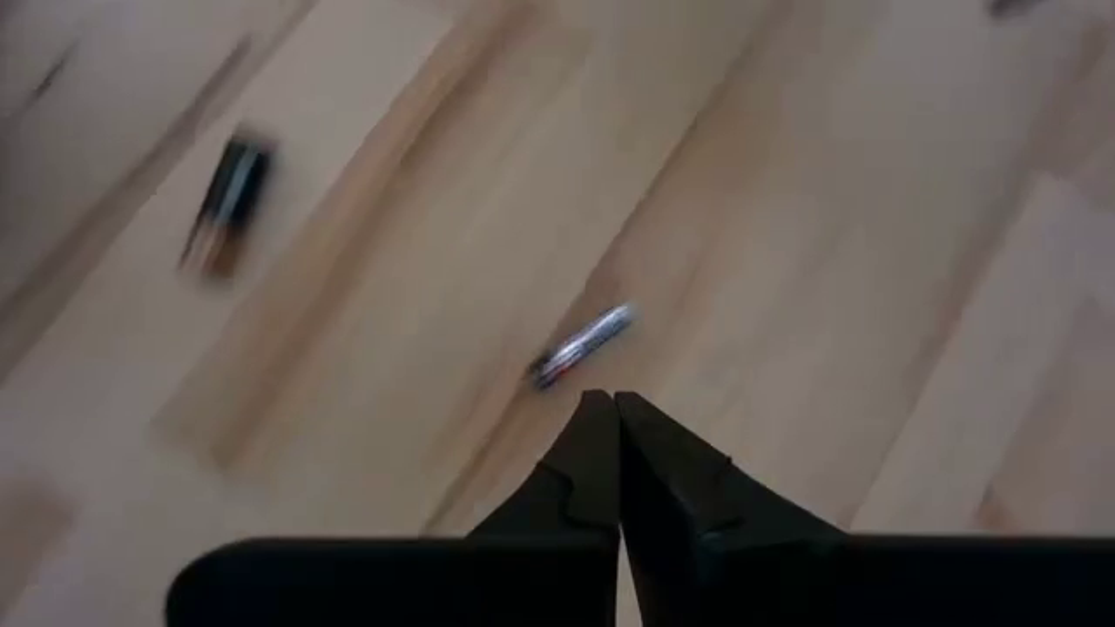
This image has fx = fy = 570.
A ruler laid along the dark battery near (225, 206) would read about 1.8 inches.
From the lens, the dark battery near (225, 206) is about 6.9 inches away.
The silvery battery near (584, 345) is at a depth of 8.1 inches.
